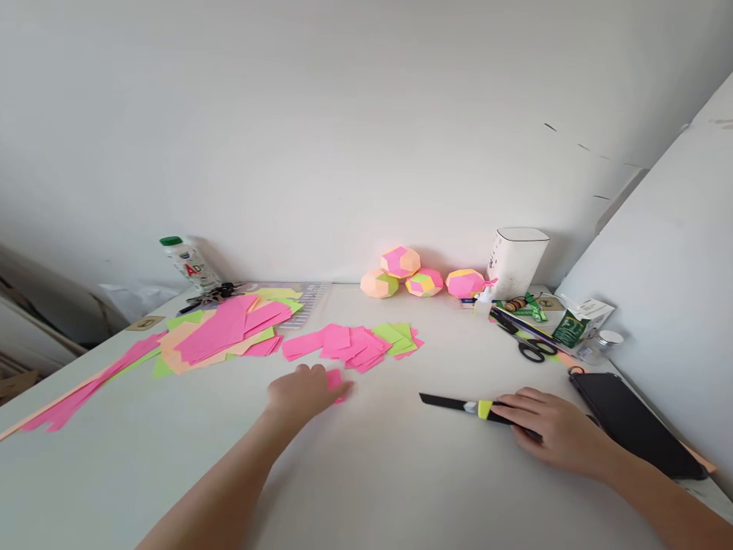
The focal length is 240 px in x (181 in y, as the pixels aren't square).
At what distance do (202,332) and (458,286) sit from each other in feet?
1.907

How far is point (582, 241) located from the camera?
0.482 m

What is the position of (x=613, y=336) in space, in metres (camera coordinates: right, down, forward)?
(0.383, 0.126, 0.327)

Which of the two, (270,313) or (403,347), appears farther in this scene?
(270,313)

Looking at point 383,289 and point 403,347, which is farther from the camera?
point 383,289

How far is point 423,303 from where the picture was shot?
581 millimetres

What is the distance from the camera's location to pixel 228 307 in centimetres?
66.0

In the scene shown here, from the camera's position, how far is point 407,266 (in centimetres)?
51.9

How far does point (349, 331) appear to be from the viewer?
1.707 ft

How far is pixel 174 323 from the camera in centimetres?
63.2

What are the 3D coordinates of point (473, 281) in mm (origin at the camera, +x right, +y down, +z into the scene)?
(242, 21, 520)

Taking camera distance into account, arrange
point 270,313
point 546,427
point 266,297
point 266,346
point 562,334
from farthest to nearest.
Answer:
point 266,297 → point 270,313 → point 266,346 → point 562,334 → point 546,427

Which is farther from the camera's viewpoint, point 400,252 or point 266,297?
point 266,297

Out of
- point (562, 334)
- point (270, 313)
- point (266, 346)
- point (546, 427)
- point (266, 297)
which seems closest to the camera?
point (546, 427)

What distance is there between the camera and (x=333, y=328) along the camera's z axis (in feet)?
1.759

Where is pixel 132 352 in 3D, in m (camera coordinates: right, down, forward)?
(-0.462, 0.208, 0.557)

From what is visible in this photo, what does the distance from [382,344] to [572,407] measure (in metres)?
0.301

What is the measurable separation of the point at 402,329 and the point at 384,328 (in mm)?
38

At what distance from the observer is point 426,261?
0.604 metres

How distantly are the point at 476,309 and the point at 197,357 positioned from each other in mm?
570

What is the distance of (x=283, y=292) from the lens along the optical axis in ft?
2.307

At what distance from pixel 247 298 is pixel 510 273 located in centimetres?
65.5

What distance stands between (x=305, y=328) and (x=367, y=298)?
17.0 cm
